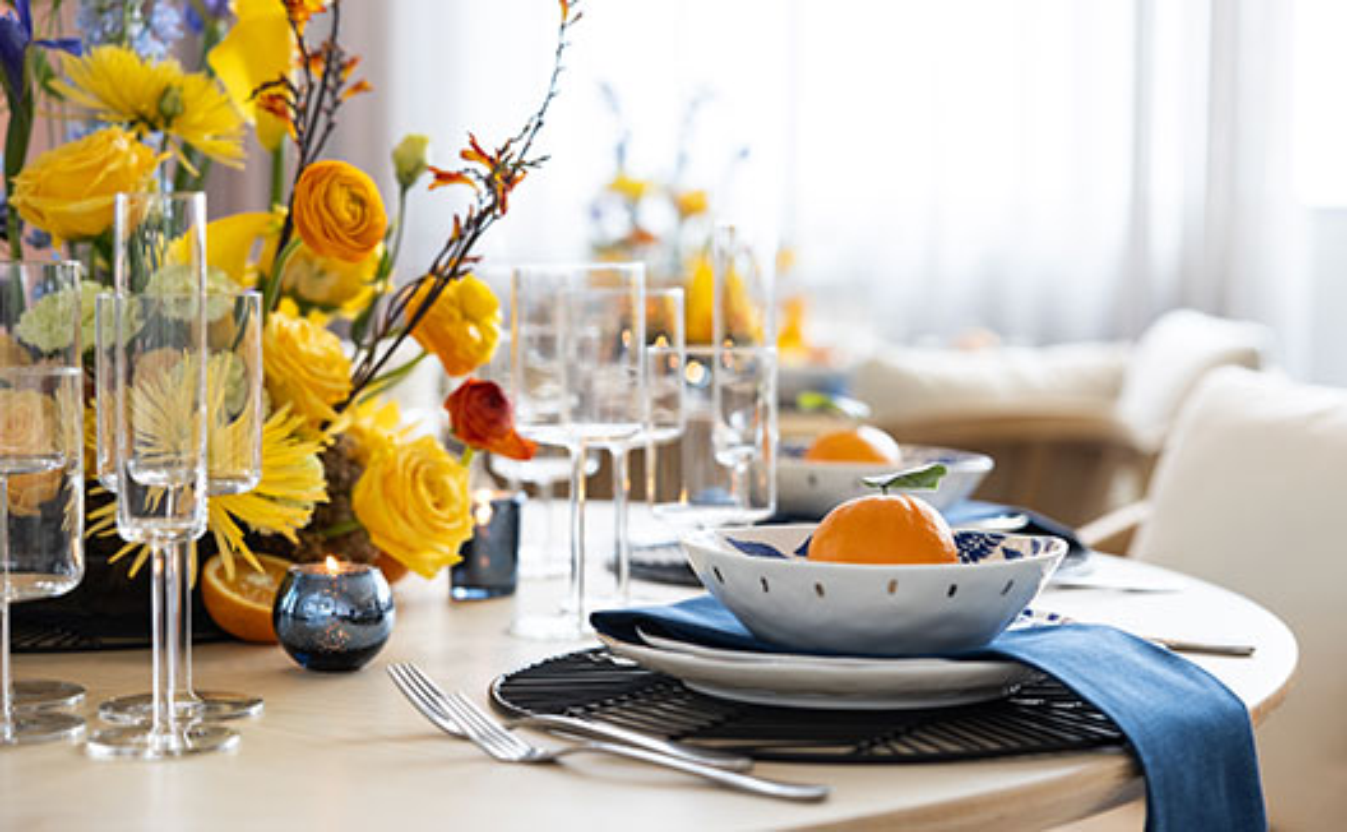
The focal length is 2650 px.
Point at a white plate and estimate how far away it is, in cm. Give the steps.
Location: (830, 677)
Edges: (600, 636), (1034, 677)
Size in the image = sqrt((1034 - 600)^2 + (677 - 636)^2) = 436 px
Real size: about 23.4 cm
Distance from the camera = focal length * real size / size in the image = 2650 * 23.4 / 436 = 142.2 cm
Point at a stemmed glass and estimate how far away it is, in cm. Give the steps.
Location: (159, 440)
Edges: (159, 195), (164, 756)
Size in the image = sqrt((164 - 159)^2 + (756 - 195)^2) = 561 px
Real size: about 29.1 cm
Distance from the camera = focal length * real size / size in the image = 2650 * 29.1 / 561 = 137.5 cm
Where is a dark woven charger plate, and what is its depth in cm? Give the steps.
Location: (807, 726)
Edges: (491, 690), (1123, 741)
Size in the image = sqrt((1123 - 491)^2 + (741 - 690)^2) = 634 px
Real size: about 34.0 cm
Distance from the camera = focal length * real size / size in the image = 2650 * 34.0 / 634 = 142.1 cm
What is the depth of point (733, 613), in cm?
149.5
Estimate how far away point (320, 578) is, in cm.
159.4
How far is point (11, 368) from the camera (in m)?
1.428
